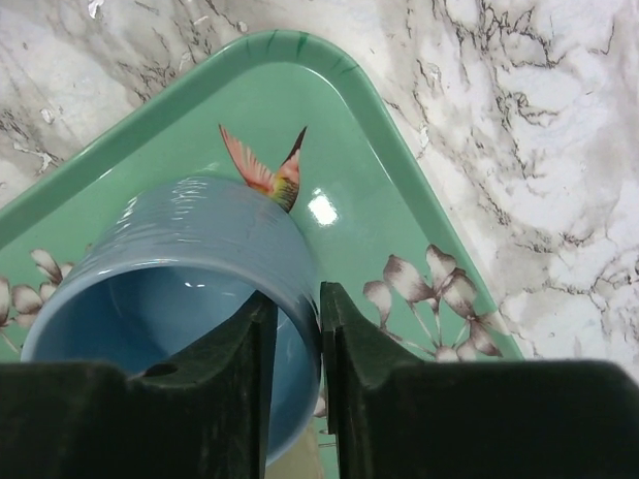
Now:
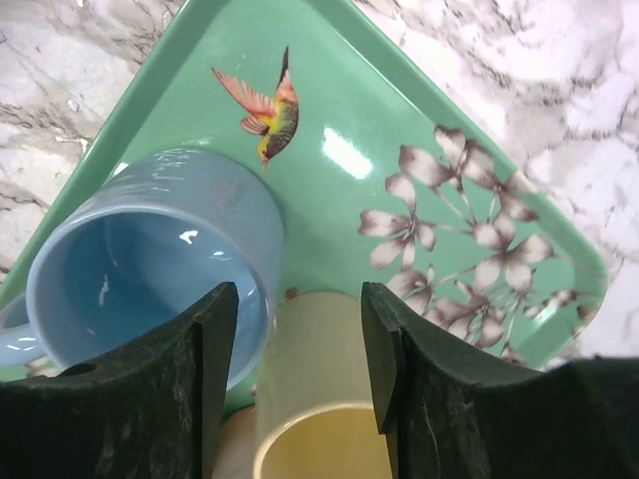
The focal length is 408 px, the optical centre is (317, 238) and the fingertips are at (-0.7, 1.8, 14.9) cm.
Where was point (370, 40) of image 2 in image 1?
[391, 148]
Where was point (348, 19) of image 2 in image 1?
[376, 121]
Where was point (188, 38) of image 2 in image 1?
[203, 89]
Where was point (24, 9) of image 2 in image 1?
out of view
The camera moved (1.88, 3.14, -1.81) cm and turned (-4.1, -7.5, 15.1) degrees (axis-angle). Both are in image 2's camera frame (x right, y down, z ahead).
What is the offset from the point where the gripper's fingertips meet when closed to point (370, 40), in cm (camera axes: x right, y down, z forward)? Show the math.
Match in image 1: (391, 148)
Lens distortion: small
Corrected for the turn = (391, 148) rotated by (4.1, 7.5, -15.1) degrees = (418, 90)
Shift in y = 90 − 40 = 50 px
Pixels from centre = 90 − 238 = -148 px
Depth = (focal length × move down − pixels from centre × move ahead) ÷ shift = (408 × 3.14 − (-148) × (-1.81)) ÷ 50 = (1281.12 − 267.88) ÷ 50 = 1013.24 ÷ 50 = 20.3 cm
Right of the camera = (x − centre x) × depth ÷ focal length = (370 − 317) × 20.3 ÷ 408 = 2.6 cm
Down from the camera = (y − centre y) × depth ÷ focal length = (40 − 238) × 20.3 ÷ 408 = -9.9 cm
Offset = (right, down, depth) − fingertips = (2.6, -9.9, 20.3) − (-0.7, 1.8, 14.9) = (3.3, -11.7, 5.4) cm
If I closed now, would that point be between the fingertips? no
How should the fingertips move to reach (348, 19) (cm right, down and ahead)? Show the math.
Match in image 1: (376, 121)
Lens distortion: small
Corrected for the turn = (376, 121) rotated by (4.1, 7.5, -15.1) degrees = (395, 67)
Shift in y = 67 − 19 = 48 px
Pixels from centre = 67 − 238 = -171 px
Depth = (focal length × move down − pixels from centre × move ahead) ÷ shift = (408 × 3.14 − (-171) × (-1.81)) ÷ 48 = (1281.12 − 309.51) ÷ 48 = 971.61 ÷ 48 = 20.2 cm
Right of the camera ≈ 1.5 cm
Down from the camera ≈ -11.0 cm
Offset = (right, down, depth) − fingertips = (1.5, -11.0, 20.2) − (-0.7, 1.8, 14.9) = (2.2, -12.8, 5.3) cm
If I closed now, would that point be between the fingertips? no
